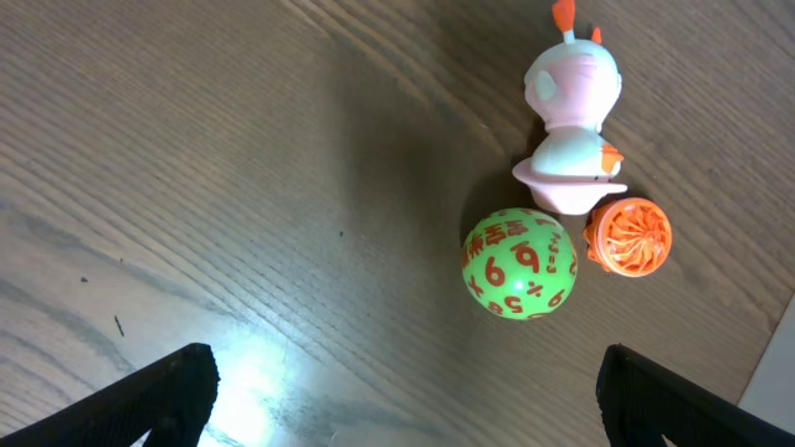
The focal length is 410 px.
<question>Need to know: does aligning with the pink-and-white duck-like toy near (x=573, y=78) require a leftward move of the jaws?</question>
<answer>no</answer>
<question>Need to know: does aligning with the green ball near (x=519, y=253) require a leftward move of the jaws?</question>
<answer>no</answer>
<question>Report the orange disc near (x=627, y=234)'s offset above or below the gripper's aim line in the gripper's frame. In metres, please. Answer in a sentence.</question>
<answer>The up/down offset of the orange disc near (x=627, y=234) from the tool axis, in the gripper's frame, is 0.05 metres down.</answer>
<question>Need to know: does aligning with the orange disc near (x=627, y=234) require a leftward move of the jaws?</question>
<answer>no</answer>
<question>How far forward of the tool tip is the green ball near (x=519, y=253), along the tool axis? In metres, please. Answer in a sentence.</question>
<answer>Along where the gripper points, the separation between its tips and the green ball near (x=519, y=253) is 0.11 metres.</answer>
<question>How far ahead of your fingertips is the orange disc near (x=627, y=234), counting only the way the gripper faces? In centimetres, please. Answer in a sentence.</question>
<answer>Ignoring sideways offset, the orange disc near (x=627, y=234) is ahead of the fingertips along the gripper's axis by 16 centimetres.</answer>
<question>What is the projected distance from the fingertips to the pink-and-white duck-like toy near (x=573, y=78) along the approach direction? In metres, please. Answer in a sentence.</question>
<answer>Measured along the approach axis, the fingertips are short of the pink-and-white duck-like toy near (x=573, y=78) by 0.18 metres.</answer>
